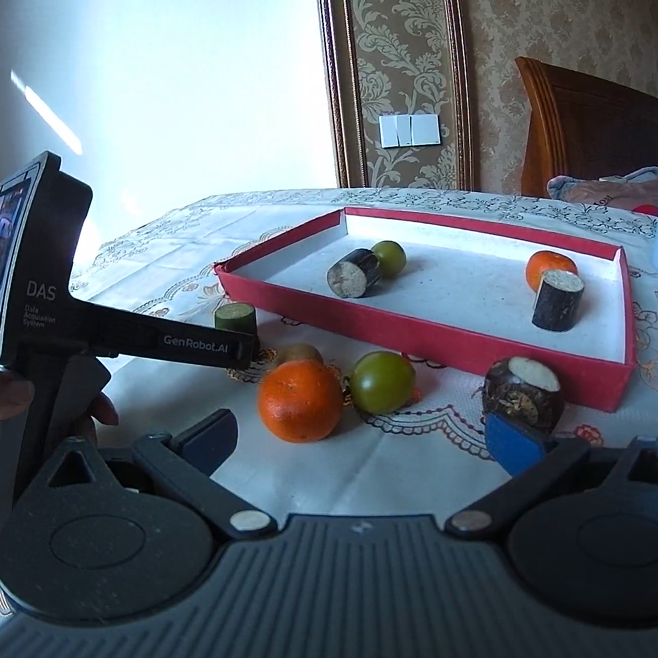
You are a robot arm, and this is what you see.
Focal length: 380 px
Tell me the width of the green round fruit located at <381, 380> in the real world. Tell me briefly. roughly 1.3 in
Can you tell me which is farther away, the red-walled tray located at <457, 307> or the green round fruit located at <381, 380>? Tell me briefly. The red-walled tray sits farther back.
